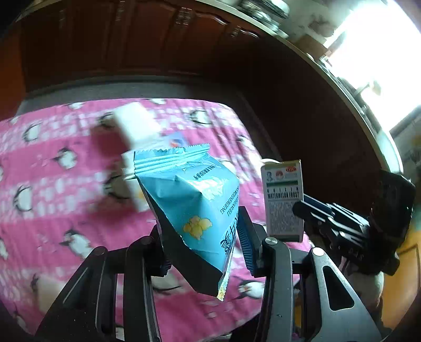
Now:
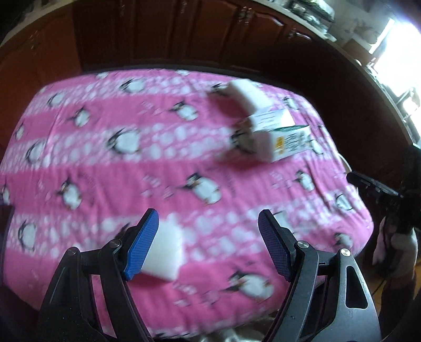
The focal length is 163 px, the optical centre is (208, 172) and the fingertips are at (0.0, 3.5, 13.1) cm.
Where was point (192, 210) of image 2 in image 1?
[71, 264]
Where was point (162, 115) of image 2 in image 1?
[48, 167]
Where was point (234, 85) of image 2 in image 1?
[116, 115]
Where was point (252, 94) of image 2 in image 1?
[131, 124]
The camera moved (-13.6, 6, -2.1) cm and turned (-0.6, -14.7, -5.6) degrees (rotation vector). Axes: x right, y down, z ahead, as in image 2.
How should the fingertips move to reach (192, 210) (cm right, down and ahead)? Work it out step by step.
Match in image 1: (71, 264)
Lens distortion: too large to triangulate
Depth by eye ~ 19.8 cm
Right of the camera = (x - centre x) * depth / focal length = (192 - 208) * 19.8 / 163 = -1.9 cm
Down from the camera = (y - centre y) * depth / focal length = (210 - 172) * 19.8 / 163 = 4.6 cm
Offset = (right, down, depth) - fingertips = (-1.9, 4.6, 19.8) - (0.0, 3.5, 13.1) = (-1.9, 1.1, 6.7) cm
Between the fingers? no
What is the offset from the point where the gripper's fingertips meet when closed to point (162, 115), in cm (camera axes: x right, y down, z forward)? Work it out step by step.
Match in image 1: (48, 167)
Lens distortion: too large to triangulate
Depth by eye ~ 24.9 cm
Right of the camera ~ -7.5 cm
Down from the camera ~ -9.3 cm
Offset = (right, down, depth) - fingertips = (-7.5, -9.3, 24.9) - (0.0, 3.5, 13.1) = (-7.5, -12.8, 11.8) cm
Between the fingers? no
